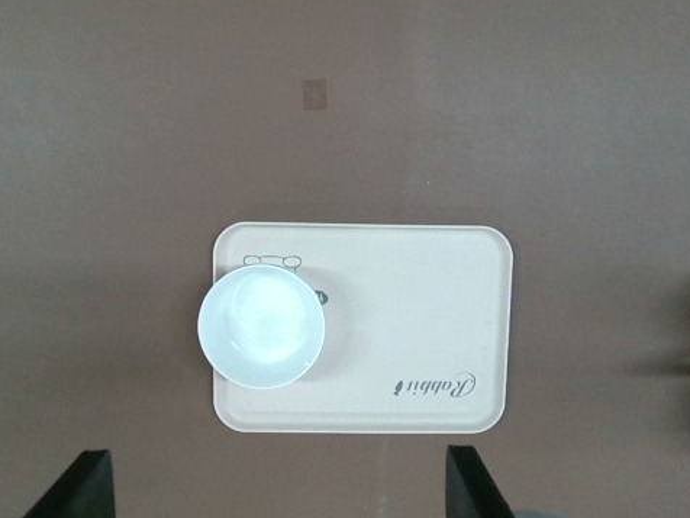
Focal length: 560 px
<question>Does the beige tray @ (429, 312) lie beyond 50 inches of the camera?
(1) No (2) Yes</question>
<answer>(1) No</answer>
<question>the depth at pixel (332, 488)?
(1) 12.5 inches (2) 6.5 inches (3) 24.0 inches</question>
<answer>(3) 24.0 inches</answer>
<question>Estimate how far from the lens pixel (99, 436) is.
(1) 23.1 inches (2) 59.2 inches (3) 37.0 inches</question>
<answer>(1) 23.1 inches</answer>
<question>Checking: how far is pixel (483, 77) from my camera right now?
(1) 22.4 inches (2) 8.2 inches (3) 4.9 inches (4) 13.5 inches</question>
<answer>(1) 22.4 inches</answer>
<question>Where along the depth axis is pixel (58, 454), counting from the camera?
(1) 23.0 inches (2) 5.3 inches (3) 11.1 inches</question>
<answer>(1) 23.0 inches</answer>
<question>Tell me the distance between the camera and pixel (513, 351).
(1) 106.3 inches (2) 50.4 inches (3) 23.9 inches</question>
<answer>(3) 23.9 inches</answer>
